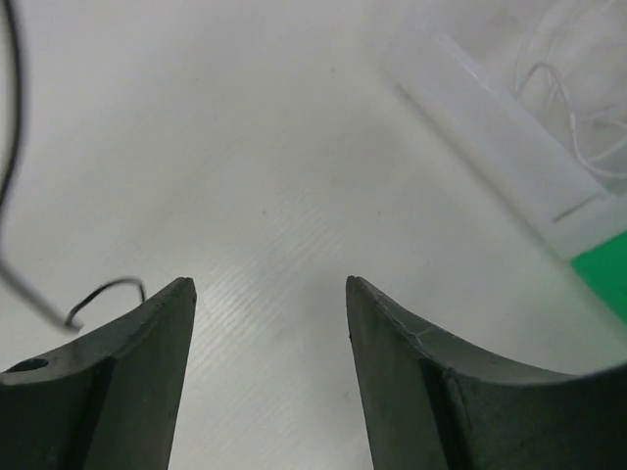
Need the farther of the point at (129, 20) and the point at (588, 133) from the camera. The point at (129, 20)
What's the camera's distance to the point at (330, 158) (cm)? 23 cm
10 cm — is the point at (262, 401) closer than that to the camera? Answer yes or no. No
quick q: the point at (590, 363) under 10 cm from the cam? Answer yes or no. No
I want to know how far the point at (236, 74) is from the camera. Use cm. 24 cm
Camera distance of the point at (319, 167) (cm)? 23 cm
